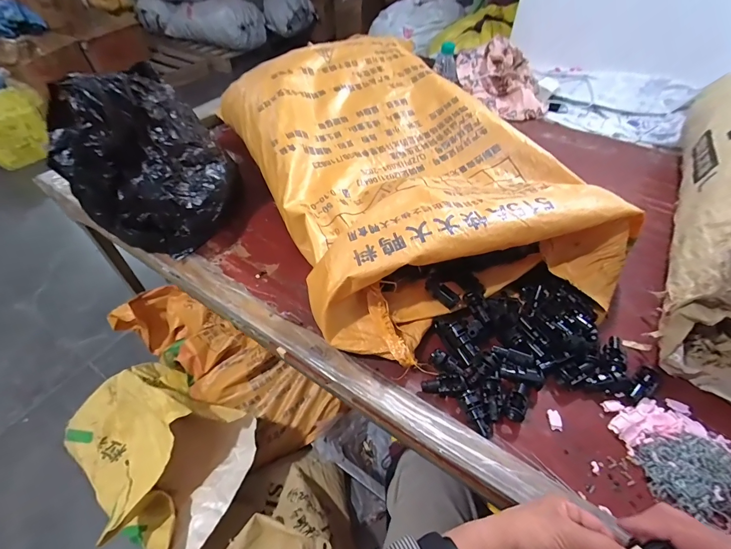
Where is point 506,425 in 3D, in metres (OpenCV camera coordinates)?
(0.175, 0.187, 0.433)

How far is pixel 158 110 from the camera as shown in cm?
51.9

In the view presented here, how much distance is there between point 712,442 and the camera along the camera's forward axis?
0.406 m

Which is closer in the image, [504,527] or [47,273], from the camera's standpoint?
[504,527]

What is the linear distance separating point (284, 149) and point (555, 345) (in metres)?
0.532

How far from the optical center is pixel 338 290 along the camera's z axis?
17.46 inches

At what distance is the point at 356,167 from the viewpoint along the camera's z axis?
660 millimetres

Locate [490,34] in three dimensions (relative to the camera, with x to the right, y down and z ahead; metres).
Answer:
(0.436, -0.837, 1.218)

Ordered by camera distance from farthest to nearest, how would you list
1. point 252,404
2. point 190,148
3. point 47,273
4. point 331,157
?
point 47,273 > point 252,404 > point 331,157 > point 190,148

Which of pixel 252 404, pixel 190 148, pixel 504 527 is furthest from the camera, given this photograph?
pixel 252 404

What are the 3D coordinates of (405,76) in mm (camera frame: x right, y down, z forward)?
(87, -428, 755)

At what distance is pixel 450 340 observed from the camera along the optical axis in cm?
48.6

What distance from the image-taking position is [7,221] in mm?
1481

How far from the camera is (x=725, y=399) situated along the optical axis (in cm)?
44.0

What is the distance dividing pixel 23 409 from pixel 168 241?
39.30 inches

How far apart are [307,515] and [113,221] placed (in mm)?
671

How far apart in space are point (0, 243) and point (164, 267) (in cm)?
157.6

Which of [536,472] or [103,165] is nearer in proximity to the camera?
[536,472]

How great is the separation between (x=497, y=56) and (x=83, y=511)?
5.638 ft

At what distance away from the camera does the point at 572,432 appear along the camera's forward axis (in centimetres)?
42.3

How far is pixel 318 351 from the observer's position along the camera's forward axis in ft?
1.581

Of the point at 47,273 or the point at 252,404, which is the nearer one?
the point at 252,404

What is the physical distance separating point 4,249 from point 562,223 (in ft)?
6.940
